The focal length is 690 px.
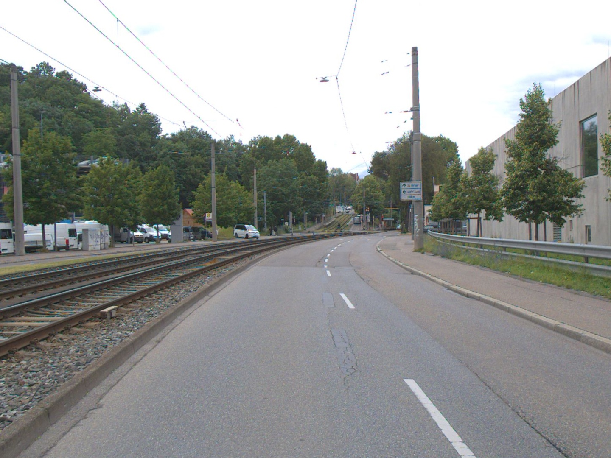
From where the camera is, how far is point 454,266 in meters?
25.7

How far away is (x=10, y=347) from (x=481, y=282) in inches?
516

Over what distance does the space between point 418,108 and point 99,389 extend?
34641 mm

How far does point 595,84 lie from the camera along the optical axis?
2883 cm

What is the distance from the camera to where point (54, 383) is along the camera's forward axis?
6.12m

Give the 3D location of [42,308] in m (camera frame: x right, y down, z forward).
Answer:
(-4.99, 1.43, 12.93)

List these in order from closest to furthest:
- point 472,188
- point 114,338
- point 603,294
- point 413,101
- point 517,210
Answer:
1. point 114,338
2. point 603,294
3. point 517,210
4. point 472,188
5. point 413,101

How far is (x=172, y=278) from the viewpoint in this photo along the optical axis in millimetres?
21339

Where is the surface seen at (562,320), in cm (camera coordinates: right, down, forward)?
(413, 140, 1106)

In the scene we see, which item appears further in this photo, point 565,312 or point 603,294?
point 603,294

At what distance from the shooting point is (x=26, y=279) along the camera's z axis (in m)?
20.0

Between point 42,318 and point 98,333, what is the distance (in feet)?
7.97

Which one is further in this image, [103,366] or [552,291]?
[552,291]

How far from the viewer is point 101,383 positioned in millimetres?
6533

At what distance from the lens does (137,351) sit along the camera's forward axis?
8.17 meters

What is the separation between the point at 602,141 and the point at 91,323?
12051 mm

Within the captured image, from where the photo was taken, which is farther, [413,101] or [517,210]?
[413,101]

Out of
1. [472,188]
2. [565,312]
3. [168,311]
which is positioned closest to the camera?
[168,311]

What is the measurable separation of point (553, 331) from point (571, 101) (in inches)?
961

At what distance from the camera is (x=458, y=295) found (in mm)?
16285

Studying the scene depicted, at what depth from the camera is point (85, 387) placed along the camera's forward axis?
6046mm

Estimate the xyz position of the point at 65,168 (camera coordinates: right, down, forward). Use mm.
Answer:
(-17620, -4237, 50110)

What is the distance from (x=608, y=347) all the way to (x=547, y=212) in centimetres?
1776
